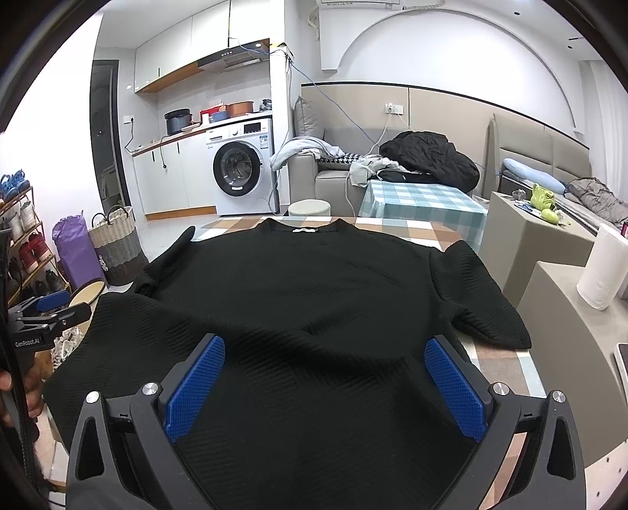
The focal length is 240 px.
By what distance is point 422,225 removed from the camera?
22.85 inches

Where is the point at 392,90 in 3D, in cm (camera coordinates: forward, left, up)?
(207.1, -79.0, 204.4)

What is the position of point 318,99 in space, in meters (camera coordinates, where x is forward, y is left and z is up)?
(2.192, 0.041, 1.925)

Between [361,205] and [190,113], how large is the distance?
2808 millimetres

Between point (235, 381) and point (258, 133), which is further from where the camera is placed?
point (258, 133)

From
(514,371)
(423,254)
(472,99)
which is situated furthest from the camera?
(472,99)

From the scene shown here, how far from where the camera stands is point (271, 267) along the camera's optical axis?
40.5 cm

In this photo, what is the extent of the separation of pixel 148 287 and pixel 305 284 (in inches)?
11.37

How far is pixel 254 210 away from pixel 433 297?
7.600ft

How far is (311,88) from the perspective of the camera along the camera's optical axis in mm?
2140

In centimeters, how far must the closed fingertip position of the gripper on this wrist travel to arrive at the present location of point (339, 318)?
15.5

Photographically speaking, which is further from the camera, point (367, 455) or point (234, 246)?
point (234, 246)

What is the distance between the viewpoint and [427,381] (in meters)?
0.20

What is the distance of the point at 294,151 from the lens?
1784mm

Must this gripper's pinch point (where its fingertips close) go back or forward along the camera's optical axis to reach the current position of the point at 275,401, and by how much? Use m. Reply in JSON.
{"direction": "forward", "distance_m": 0.062}

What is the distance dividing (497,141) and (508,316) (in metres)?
3.05

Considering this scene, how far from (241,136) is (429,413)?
8.335 ft

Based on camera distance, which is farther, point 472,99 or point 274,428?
point 472,99

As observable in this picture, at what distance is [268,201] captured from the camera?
2.29 m

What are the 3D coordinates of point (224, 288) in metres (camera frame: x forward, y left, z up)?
(0.356, 0.155, -0.028)

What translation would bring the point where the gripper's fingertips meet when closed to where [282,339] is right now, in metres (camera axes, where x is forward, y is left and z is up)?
(0.101, 0.042, -0.032)

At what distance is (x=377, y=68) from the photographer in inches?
77.13

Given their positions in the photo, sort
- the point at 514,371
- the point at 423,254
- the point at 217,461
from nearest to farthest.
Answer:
1. the point at 217,461
2. the point at 514,371
3. the point at 423,254

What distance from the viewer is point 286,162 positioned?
1.85 meters

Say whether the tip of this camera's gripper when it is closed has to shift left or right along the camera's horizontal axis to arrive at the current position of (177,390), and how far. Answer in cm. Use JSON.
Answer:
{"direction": "left", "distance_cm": 5.4}

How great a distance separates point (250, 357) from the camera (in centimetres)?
22.9

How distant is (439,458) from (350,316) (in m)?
0.19
